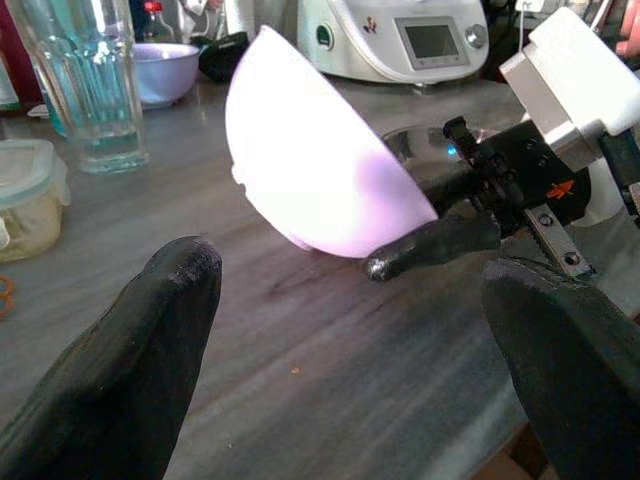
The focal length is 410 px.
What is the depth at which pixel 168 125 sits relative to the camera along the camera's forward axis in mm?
441

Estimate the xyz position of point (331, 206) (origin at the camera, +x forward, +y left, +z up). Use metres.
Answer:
(0.173, -0.003, 0.014)

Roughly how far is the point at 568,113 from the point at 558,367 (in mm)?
91

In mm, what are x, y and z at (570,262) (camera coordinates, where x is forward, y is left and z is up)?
(181, -110, -11)

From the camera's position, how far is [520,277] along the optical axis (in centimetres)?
8.6

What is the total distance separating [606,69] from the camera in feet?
0.391

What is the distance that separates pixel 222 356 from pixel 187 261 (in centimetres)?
10.2

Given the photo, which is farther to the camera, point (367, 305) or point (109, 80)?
point (109, 80)

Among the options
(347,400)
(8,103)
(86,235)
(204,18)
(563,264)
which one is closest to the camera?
(347,400)

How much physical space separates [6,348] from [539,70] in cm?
23.9

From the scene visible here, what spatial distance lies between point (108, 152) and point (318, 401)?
284 mm

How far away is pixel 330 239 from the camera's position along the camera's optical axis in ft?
0.624

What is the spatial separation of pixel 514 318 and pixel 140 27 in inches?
24.74

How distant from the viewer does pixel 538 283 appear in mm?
79

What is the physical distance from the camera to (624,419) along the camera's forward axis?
0.192ft

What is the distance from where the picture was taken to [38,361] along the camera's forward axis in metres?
0.170

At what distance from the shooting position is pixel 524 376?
0.082 m

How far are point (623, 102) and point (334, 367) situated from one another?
5.31 inches

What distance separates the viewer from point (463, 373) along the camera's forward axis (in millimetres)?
168

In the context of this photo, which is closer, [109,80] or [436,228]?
[436,228]

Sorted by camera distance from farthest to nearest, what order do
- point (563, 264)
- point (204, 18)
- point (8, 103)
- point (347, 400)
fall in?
1. point (204, 18)
2. point (8, 103)
3. point (563, 264)
4. point (347, 400)

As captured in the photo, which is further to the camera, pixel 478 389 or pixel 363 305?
pixel 363 305

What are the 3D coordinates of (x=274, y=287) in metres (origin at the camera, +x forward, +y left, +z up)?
(0.212, 0.027, -0.026)
